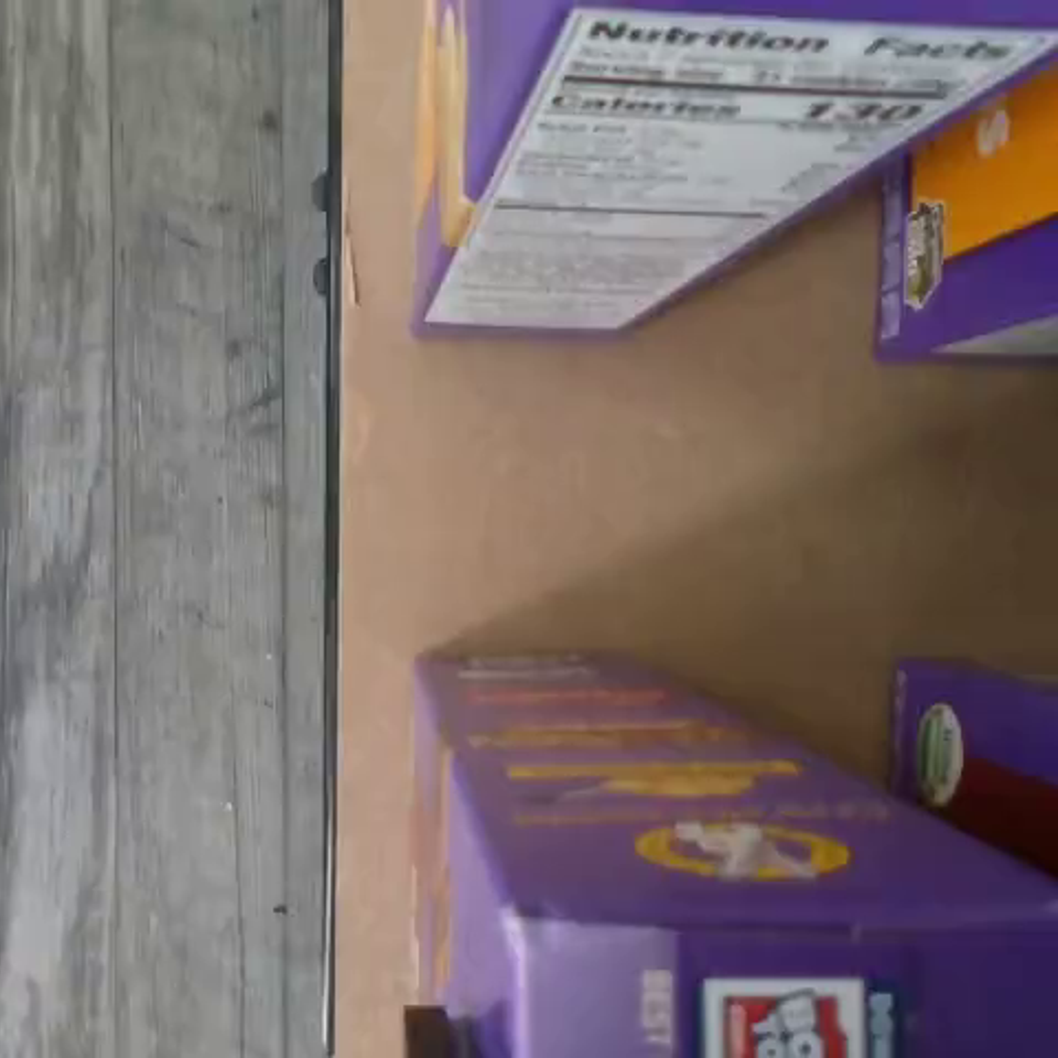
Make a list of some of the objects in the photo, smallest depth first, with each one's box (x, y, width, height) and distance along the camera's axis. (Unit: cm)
1. purple cardboard box: [414, 0, 644, 333], 15.6 cm
2. purple cardboard box: [877, 68, 181, 296], 25.7 cm
3. purple cardboard box: [890, 659, 168, 216], 27.1 cm

